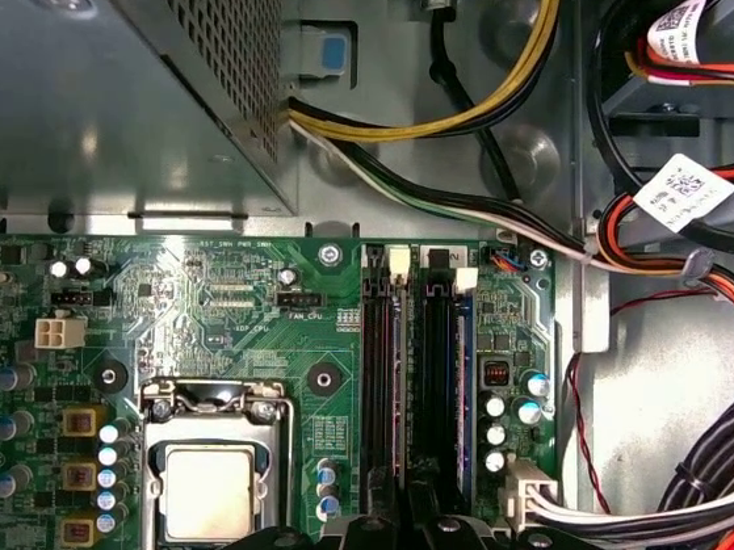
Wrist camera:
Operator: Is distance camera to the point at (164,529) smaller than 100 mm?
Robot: No
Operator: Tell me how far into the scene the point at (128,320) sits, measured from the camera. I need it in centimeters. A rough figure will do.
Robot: 18 cm
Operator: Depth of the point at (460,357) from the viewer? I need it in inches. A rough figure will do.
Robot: 7 in
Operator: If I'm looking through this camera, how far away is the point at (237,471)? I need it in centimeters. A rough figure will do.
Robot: 17 cm
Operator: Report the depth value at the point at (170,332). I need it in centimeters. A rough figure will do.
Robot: 18 cm
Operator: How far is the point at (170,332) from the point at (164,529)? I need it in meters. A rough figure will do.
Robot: 0.07 m
